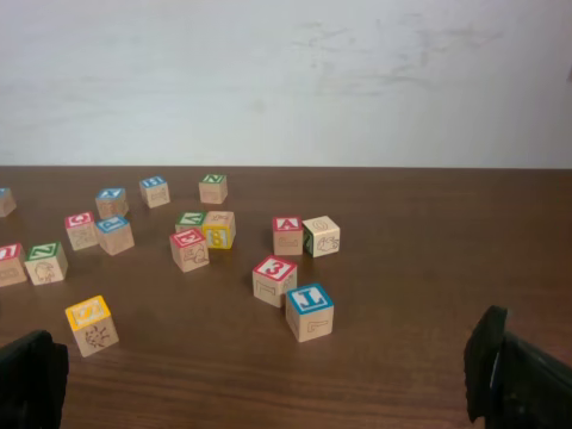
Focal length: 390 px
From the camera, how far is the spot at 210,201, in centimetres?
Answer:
52 cm
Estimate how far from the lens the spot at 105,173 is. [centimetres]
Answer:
61 cm
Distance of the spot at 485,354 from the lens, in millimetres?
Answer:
91 mm
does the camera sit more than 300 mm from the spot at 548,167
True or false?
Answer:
True
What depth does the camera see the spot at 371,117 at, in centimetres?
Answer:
58 cm
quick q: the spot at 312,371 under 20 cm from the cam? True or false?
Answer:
False
